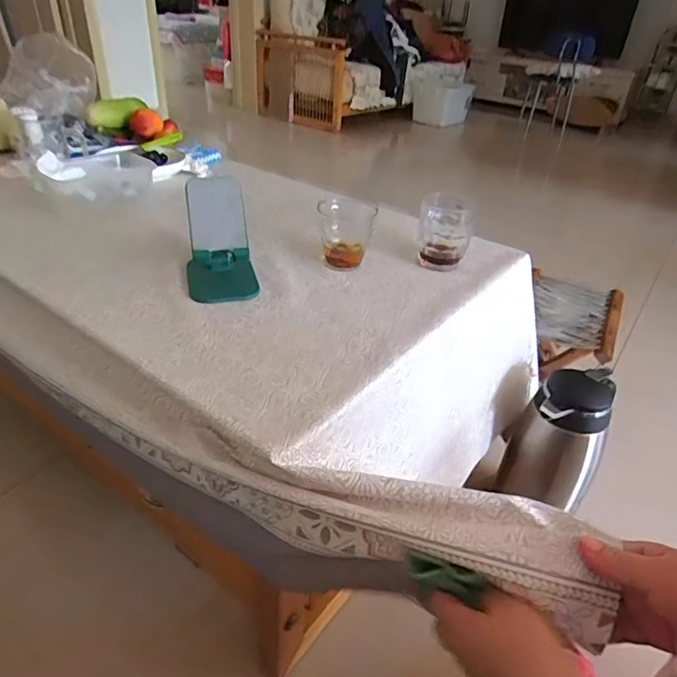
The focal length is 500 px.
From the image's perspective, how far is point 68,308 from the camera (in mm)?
581

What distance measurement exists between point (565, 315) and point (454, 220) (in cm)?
46.5

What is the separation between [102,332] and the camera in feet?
1.80

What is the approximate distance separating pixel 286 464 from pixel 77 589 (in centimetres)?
69.3

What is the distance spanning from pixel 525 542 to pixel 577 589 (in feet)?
0.15

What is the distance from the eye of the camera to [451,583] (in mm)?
403

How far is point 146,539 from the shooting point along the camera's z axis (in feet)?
3.27

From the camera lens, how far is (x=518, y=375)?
34.80 inches

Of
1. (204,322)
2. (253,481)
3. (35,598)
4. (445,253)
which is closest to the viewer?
(253,481)

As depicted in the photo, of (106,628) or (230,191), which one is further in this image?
(106,628)

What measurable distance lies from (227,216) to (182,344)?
170 millimetres

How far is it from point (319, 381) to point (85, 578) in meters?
0.69

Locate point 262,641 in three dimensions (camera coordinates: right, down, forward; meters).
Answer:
(-0.105, 0.423, 0.696)

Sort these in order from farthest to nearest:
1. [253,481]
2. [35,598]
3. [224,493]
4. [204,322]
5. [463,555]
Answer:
[35,598]
[204,322]
[224,493]
[253,481]
[463,555]

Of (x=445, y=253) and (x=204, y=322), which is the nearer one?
(x=204, y=322)

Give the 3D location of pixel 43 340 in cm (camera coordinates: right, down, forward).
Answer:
(-35.7, 0.2, 60.8)

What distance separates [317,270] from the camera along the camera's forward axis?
0.72 m

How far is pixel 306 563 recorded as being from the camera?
49.9cm

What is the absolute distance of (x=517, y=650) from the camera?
1.121 feet

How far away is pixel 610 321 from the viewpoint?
104.3 centimetres

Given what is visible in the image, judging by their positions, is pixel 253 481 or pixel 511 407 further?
pixel 511 407

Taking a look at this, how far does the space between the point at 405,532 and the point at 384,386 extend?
16.9cm

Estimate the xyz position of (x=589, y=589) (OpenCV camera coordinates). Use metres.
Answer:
(0.183, 0.182, 0.363)
